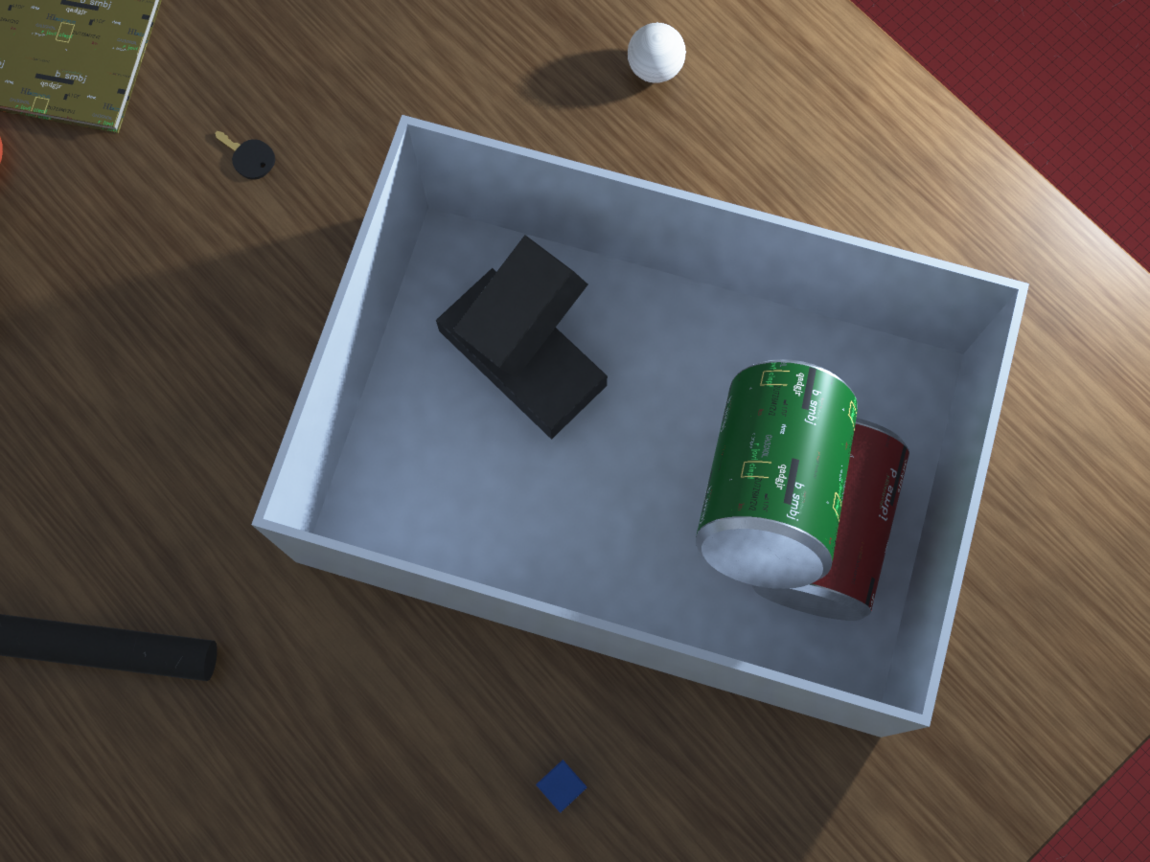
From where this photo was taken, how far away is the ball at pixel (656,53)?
36.0 inches or so.
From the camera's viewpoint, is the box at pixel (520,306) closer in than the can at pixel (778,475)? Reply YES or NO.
NO
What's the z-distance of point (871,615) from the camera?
Estimated at 33.3 inches.
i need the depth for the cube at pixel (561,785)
The cube at pixel (561,785) sits about 31.6 inches away.
